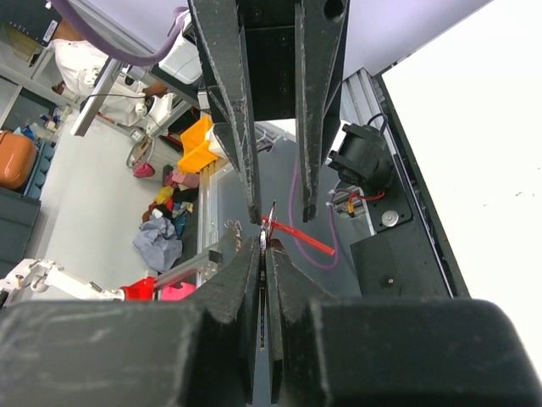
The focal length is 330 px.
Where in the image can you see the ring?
(272,214)

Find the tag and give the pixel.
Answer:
[298,236]

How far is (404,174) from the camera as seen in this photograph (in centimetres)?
59.7

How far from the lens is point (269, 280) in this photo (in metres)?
0.101

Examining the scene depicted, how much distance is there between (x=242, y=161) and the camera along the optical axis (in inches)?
5.15

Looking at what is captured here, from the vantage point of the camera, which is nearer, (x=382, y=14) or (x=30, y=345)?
(x=30, y=345)

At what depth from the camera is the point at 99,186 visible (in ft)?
8.118

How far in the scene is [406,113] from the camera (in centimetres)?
63.7

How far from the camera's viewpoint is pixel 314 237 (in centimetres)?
68.0

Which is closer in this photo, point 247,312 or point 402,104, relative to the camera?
point 247,312

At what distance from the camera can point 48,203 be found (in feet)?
7.043

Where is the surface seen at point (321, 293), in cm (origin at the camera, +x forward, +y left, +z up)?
(8.6, -1.4, -2.4)

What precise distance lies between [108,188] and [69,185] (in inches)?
11.01

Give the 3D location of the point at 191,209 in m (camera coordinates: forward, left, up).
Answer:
(2.575, 0.597, -0.058)

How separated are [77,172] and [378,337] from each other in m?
2.759

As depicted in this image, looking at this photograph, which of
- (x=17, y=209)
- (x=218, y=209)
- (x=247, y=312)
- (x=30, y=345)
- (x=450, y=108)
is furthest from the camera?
(x=17, y=209)

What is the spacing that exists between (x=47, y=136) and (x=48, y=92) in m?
0.392

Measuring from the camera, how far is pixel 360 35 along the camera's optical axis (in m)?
0.689

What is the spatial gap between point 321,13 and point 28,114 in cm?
315.5

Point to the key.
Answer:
[269,234]
